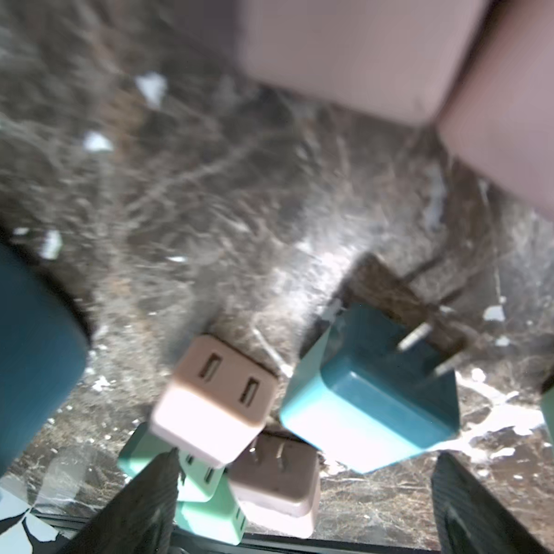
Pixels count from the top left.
> What is the fingertip distance to the pinkish beige plug at (x=210, y=414)? I need it in inches. Answer in a sentence.
The distance from the fingertips to the pinkish beige plug at (x=210, y=414) is 1.6 inches.
